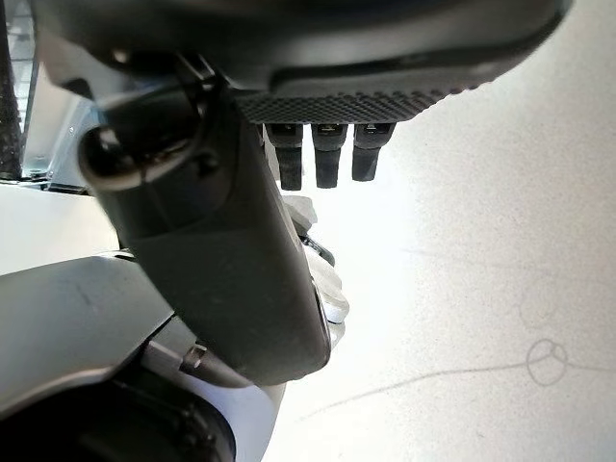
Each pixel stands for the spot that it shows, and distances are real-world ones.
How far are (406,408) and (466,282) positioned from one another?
308 millimetres

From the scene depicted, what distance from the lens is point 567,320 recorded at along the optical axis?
2.020 feet

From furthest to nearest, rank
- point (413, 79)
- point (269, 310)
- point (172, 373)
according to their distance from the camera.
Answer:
point (172, 373)
point (269, 310)
point (413, 79)

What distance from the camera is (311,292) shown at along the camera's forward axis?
0.279 feet

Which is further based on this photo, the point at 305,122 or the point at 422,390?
the point at 422,390

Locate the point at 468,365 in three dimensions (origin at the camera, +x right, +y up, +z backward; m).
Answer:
(0.348, -0.270, -0.633)

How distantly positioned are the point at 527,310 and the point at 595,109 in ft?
1.45

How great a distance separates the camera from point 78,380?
9.9 cm

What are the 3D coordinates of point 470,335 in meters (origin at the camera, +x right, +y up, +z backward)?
(0.350, -0.204, -0.631)

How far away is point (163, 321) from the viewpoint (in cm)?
12.7

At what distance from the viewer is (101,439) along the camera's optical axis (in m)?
0.10

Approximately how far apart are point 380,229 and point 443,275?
16.7 centimetres

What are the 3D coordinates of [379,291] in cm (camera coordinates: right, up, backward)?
(15.7, -11.0, -63.7)

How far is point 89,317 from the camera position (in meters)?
0.12

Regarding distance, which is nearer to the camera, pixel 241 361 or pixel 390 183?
pixel 241 361

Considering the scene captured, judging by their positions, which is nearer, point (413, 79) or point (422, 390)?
point (413, 79)

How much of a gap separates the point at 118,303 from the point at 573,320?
0.82m

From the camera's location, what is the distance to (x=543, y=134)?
60.5 cm

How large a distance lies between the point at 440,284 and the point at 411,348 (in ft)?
0.51

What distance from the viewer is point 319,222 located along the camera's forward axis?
0.64m

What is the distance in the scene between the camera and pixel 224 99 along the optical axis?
4.9 centimetres

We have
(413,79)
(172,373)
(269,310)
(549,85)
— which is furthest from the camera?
(549,85)

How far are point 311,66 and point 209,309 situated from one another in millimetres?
53
